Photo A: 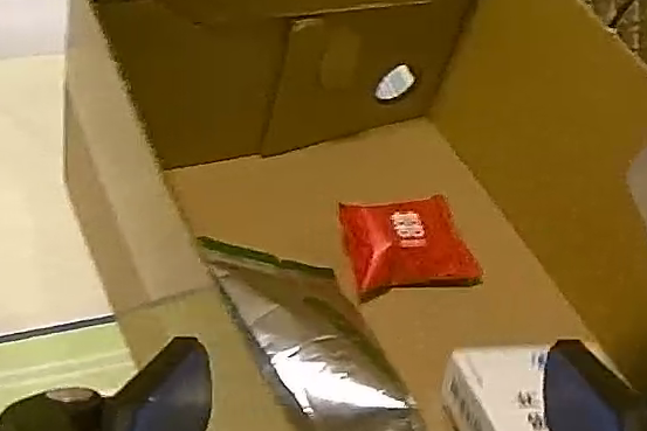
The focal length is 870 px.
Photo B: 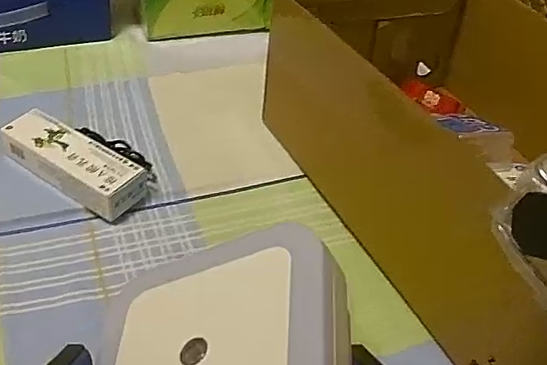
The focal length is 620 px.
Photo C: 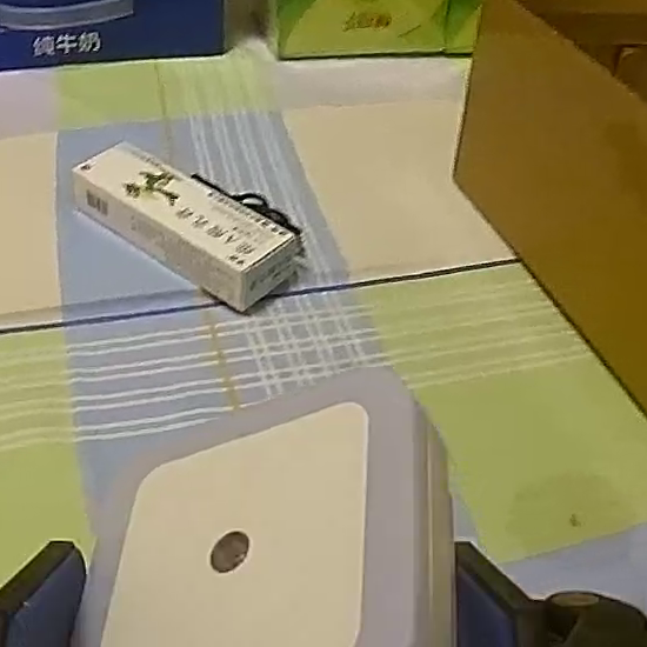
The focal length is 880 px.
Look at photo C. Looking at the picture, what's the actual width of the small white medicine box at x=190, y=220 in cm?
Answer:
Somewhere near 4.7 centimeters.
